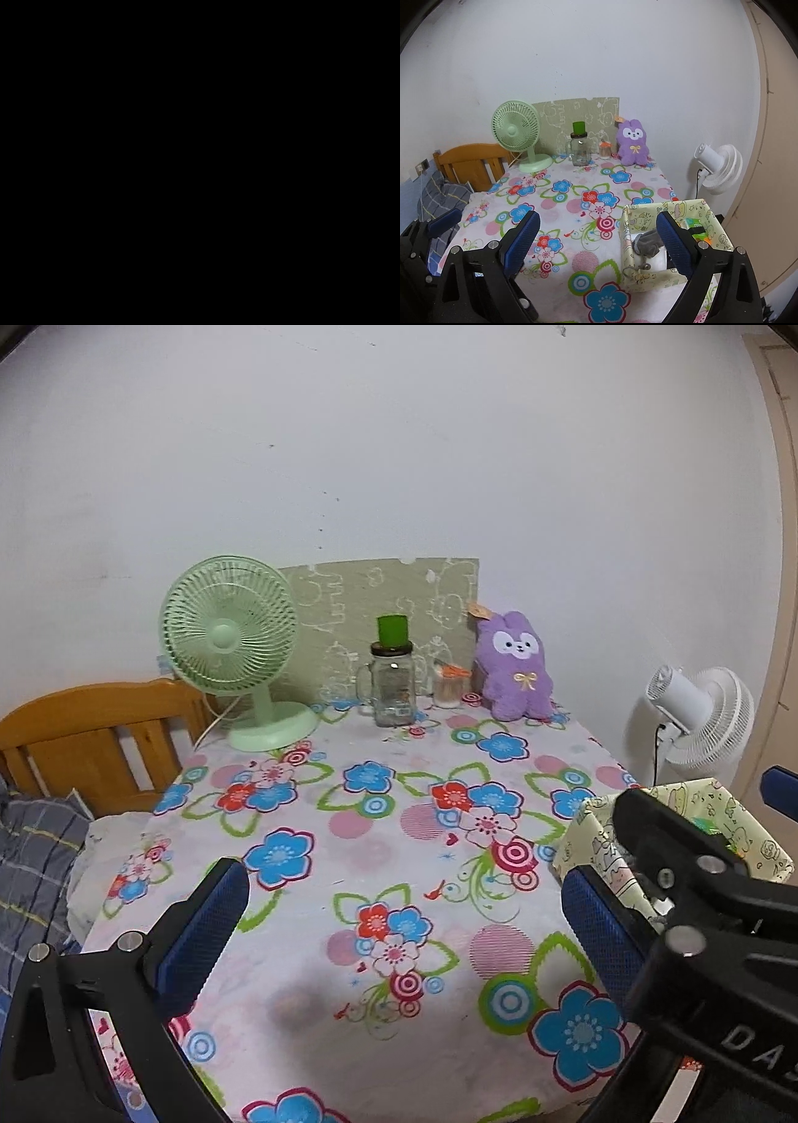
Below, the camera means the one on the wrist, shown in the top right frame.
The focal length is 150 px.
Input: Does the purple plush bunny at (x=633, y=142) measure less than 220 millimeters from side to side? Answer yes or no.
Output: yes
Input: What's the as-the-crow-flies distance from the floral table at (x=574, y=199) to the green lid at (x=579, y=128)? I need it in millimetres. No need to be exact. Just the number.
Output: 289
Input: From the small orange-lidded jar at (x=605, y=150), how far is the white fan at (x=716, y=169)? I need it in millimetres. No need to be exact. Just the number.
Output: 576
